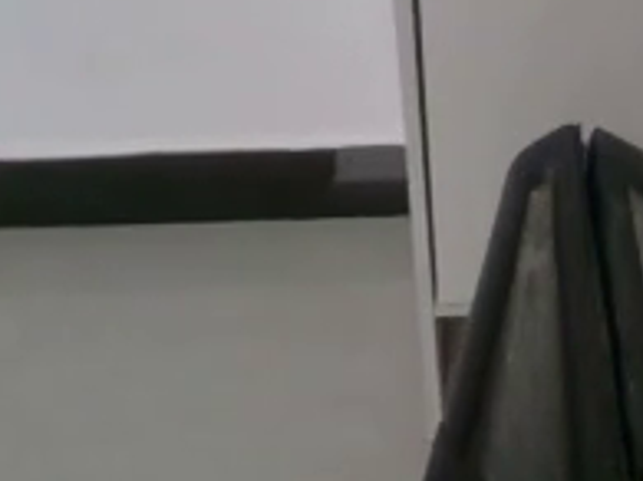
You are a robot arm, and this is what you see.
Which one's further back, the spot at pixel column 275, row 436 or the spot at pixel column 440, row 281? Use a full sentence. Given the spot at pixel column 275, row 436 and the spot at pixel column 440, row 281, the farther one from the lens is the spot at pixel column 275, row 436.
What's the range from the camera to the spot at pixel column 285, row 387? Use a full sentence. From where the picture was taken, the spot at pixel column 285, row 387 is about 77.9 centimeters away.
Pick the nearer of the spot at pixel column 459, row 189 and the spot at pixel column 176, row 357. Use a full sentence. In the comparison between the spot at pixel column 459, row 189 and the spot at pixel column 176, row 357, the closer to the camera is the spot at pixel column 459, row 189.
